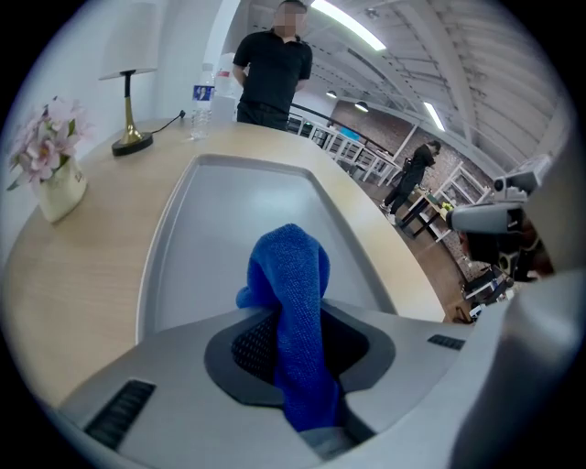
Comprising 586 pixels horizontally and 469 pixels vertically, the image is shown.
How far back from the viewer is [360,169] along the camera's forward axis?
2975mm

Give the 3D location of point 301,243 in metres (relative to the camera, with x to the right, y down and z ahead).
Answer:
(0.006, 0.008, 0.102)

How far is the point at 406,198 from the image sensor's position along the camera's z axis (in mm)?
2029

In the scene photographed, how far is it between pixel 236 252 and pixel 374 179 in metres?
4.58

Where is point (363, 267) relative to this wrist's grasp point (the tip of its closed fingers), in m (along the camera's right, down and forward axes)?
(0.096, -0.001, 0.077)

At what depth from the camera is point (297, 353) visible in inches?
2.82

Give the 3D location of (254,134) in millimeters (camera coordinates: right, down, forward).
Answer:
(-162, -406, 485)

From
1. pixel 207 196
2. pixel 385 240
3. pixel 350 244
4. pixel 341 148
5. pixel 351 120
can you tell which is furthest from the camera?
pixel 351 120

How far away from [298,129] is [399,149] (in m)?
3.54

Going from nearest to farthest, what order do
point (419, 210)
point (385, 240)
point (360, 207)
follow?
point (385, 240)
point (360, 207)
point (419, 210)

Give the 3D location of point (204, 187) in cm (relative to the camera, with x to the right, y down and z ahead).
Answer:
(-14.0, -7.2, 18.9)

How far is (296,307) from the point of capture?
80mm

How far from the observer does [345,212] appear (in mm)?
304

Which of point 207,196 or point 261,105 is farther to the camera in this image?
point 261,105

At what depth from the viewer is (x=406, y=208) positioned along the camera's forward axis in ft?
10.40

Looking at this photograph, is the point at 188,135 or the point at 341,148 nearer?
the point at 188,135

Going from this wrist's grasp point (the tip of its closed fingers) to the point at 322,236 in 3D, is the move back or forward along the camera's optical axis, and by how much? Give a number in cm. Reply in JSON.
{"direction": "forward", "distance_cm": 10.0}

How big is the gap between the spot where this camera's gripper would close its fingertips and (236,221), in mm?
124

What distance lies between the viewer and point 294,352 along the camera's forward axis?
7.3cm

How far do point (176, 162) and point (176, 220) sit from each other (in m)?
0.20

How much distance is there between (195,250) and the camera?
0.421 feet

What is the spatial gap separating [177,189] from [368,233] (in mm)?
355

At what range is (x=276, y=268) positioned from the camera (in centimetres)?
9.5

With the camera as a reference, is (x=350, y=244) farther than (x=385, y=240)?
No

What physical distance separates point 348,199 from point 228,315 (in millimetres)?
371

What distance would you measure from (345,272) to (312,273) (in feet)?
0.36

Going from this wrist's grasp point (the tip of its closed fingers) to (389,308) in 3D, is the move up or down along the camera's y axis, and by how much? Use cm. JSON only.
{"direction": "down", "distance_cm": 4.6}
